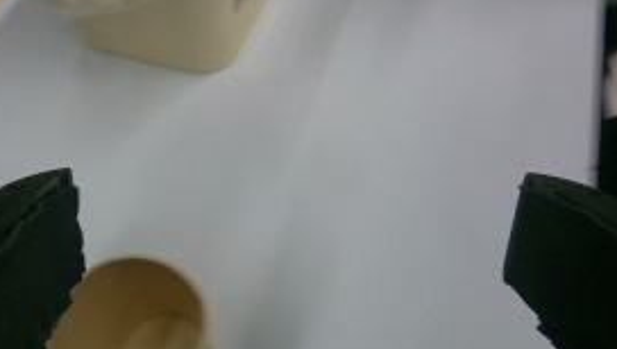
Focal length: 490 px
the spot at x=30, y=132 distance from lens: 13.9 inches.
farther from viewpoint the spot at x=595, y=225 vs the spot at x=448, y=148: The spot at x=448, y=148.
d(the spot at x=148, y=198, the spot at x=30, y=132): 4.6 inches.
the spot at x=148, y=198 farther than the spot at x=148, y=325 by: 1.7 inches.
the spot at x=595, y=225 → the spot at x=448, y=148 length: 11.0 inches.
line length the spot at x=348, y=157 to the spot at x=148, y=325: 6.7 inches.
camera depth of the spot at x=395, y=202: 13.0 inches.
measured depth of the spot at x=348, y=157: 13.6 inches.
